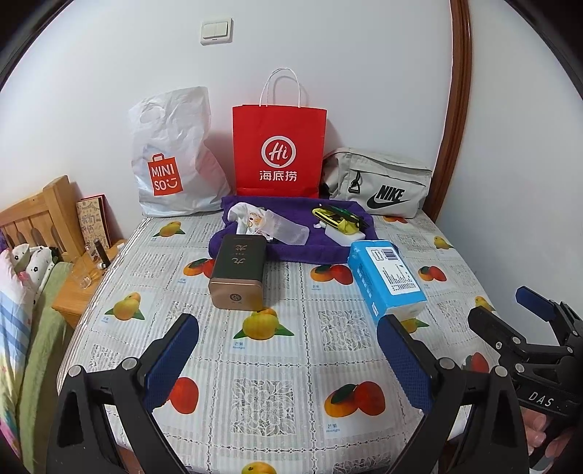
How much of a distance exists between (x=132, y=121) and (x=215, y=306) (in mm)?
477

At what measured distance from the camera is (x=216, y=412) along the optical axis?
21.6 cm

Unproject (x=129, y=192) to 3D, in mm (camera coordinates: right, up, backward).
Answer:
(-572, 218, -637)

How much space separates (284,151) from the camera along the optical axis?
514 millimetres

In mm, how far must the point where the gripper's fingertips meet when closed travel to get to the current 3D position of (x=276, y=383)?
186

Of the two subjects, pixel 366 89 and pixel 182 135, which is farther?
pixel 366 89

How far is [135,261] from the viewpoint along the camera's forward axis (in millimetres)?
404

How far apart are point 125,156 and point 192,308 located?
2.007 feet

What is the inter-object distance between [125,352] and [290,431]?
0.262m

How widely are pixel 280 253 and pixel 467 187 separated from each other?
699mm

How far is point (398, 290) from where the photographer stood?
1.046 ft

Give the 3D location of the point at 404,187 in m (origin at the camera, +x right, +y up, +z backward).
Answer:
(0.341, 0.191, -0.572)

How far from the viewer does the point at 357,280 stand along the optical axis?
0.397m

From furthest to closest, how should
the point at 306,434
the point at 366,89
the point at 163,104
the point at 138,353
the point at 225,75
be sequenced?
the point at 366,89 > the point at 225,75 > the point at 163,104 > the point at 138,353 > the point at 306,434

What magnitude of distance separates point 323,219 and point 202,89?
406mm

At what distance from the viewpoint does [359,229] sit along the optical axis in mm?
492

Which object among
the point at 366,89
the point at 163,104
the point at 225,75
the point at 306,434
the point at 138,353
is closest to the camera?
the point at 306,434

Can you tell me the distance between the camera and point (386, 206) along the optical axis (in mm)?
594

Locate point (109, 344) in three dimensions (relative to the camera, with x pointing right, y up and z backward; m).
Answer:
(-0.287, -0.146, -0.252)

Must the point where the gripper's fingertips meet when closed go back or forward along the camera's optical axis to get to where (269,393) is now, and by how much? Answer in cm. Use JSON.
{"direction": "forward", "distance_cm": 11.5}

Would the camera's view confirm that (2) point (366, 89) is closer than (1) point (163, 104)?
No

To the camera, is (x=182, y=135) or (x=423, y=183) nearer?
(x=182, y=135)

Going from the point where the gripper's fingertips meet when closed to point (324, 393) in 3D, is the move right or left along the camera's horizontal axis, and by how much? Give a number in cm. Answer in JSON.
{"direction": "right", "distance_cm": 4.8}

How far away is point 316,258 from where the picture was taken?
432mm

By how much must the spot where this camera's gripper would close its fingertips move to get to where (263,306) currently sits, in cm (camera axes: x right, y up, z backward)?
(-3.9, -5.2, -22.6)

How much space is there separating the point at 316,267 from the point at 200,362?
271mm

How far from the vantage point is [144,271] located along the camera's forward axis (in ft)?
1.264
